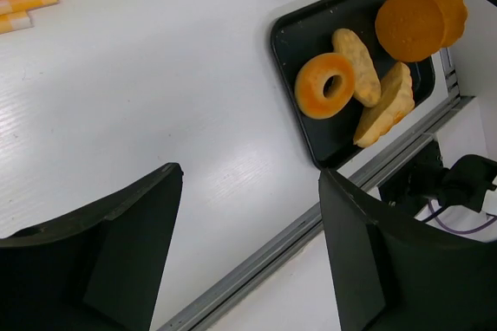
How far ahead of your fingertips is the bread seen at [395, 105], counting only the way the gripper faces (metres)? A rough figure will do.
Approximately 0.28 metres.
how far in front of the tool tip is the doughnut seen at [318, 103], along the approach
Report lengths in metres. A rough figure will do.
Approximately 0.25 metres.
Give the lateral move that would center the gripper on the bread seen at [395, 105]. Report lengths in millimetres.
208 millimetres to the right.
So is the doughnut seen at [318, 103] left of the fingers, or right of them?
Right.
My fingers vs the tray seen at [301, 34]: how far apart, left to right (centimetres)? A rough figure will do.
6 centimetres to the right.
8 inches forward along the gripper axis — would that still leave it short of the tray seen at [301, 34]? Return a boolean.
True
